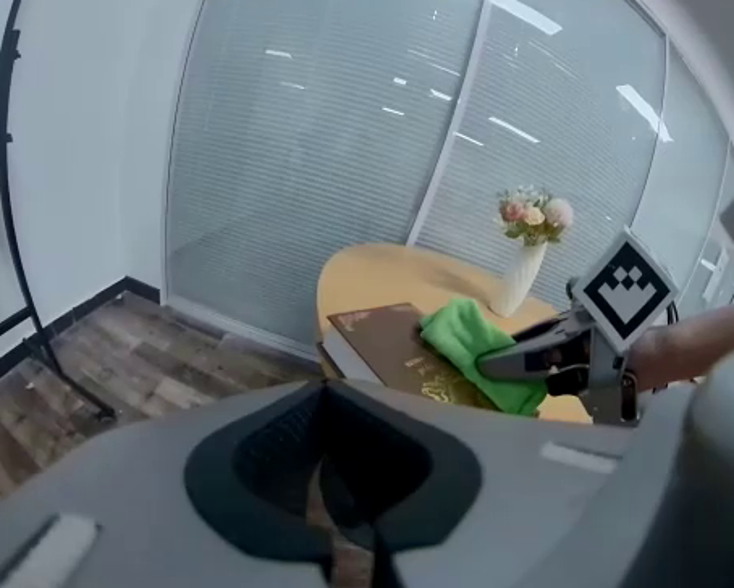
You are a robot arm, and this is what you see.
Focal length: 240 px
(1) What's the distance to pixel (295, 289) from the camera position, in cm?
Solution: About 105.7 cm.
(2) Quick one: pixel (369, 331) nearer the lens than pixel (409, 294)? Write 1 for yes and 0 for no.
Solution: 1
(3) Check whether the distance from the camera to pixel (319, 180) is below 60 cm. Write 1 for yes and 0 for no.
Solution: 0
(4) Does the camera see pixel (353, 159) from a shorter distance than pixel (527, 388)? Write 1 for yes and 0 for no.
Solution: 0
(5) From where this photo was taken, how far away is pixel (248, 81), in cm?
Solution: 64.0 cm or so.
